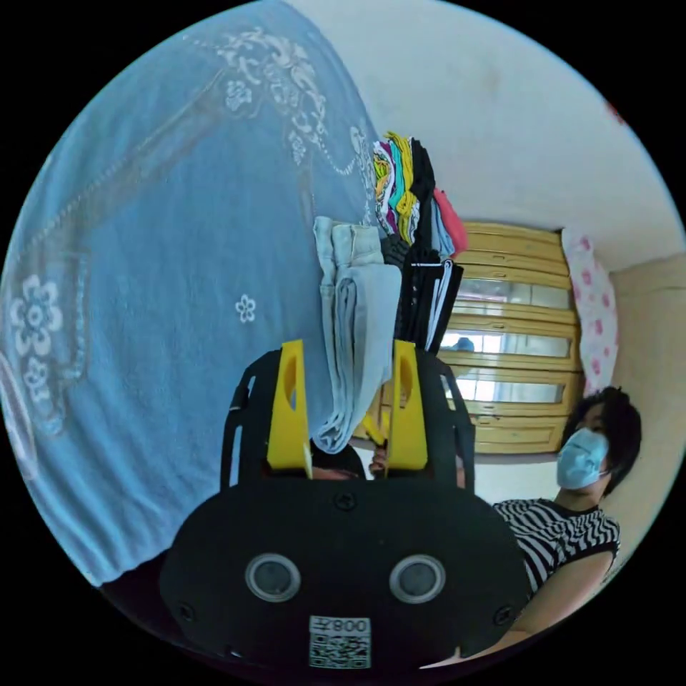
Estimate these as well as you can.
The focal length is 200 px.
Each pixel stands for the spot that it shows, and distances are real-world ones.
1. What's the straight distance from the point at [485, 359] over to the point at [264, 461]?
About 181.0 centimeters.
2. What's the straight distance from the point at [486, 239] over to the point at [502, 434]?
About 171.5 centimeters.
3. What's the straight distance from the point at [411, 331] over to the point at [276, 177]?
About 59.9 centimeters.
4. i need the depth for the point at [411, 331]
Depth: 66.9 centimeters.
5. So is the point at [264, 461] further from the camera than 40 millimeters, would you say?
Yes
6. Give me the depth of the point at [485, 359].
The depth is 143.5 centimeters.
